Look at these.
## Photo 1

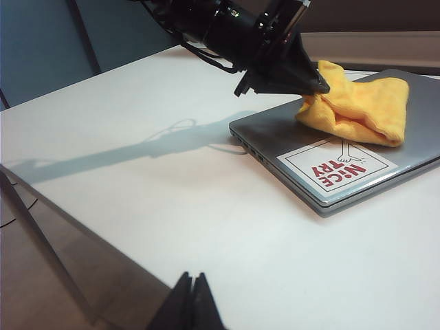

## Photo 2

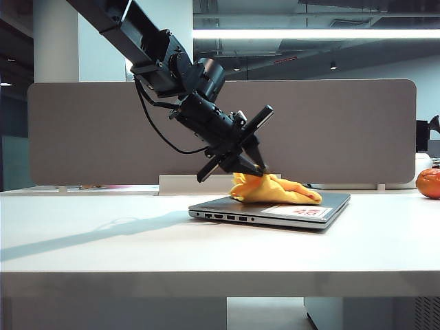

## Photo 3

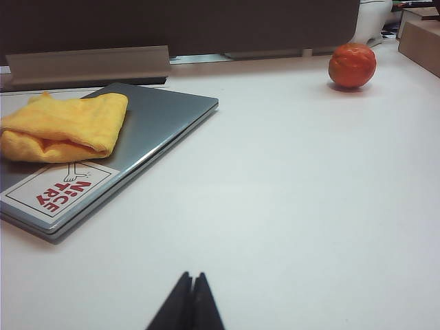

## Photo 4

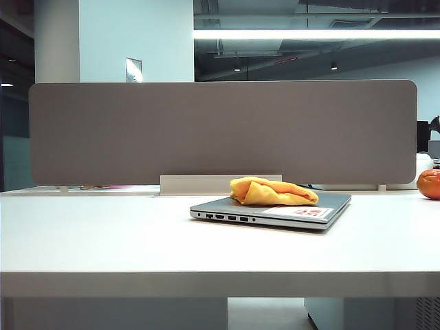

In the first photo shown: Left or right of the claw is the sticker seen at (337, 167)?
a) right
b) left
a
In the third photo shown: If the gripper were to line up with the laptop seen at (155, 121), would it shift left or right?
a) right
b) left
b
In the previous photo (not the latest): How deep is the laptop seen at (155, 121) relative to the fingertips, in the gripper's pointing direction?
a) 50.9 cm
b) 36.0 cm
b
